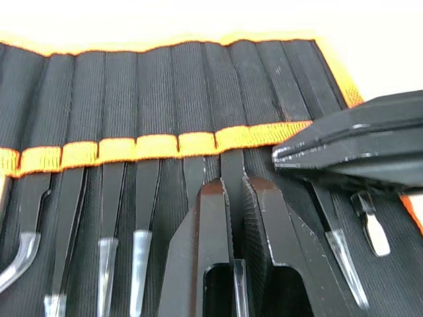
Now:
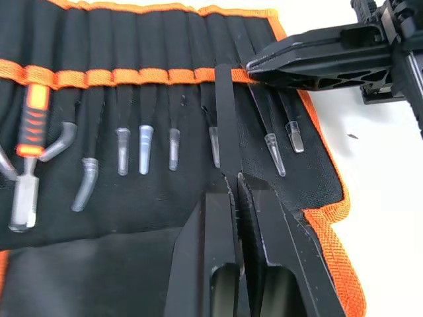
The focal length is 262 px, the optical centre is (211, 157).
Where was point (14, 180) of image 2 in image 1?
out of view
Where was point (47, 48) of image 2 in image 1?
[13, 117]
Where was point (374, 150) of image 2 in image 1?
out of view
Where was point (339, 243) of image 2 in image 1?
out of view
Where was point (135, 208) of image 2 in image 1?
out of view
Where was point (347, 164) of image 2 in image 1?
out of view
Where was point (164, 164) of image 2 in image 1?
hidden
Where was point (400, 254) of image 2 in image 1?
out of view
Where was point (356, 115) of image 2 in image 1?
out of view
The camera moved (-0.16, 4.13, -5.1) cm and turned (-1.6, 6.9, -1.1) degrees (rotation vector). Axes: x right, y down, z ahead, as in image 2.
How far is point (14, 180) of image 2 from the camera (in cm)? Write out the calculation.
Match in image 1: out of view, so can't triangulate
Estimated depth ≈ 11.6 cm
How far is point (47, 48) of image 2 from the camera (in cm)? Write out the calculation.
Match in image 1: (13, 117)
Lens distortion: too large to triangulate
Estimated depth ≈ 14.8 cm
